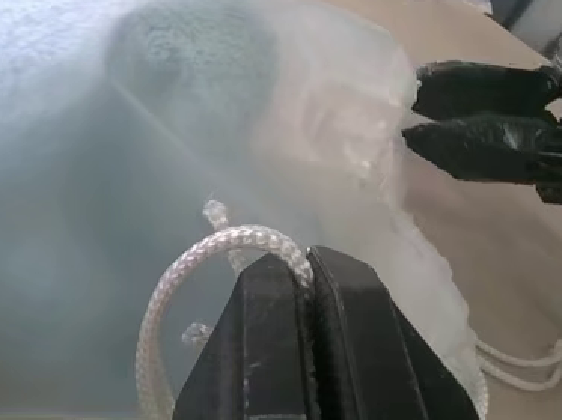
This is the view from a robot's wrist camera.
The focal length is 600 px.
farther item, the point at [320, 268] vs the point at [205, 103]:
The point at [205, 103]
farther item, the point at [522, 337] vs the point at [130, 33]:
The point at [522, 337]
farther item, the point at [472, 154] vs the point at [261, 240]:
The point at [472, 154]
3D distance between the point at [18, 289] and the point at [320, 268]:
5.1 cm
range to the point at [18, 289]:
9.7 cm
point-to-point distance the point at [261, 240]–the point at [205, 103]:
3.5 cm
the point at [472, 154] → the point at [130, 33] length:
15.3 cm
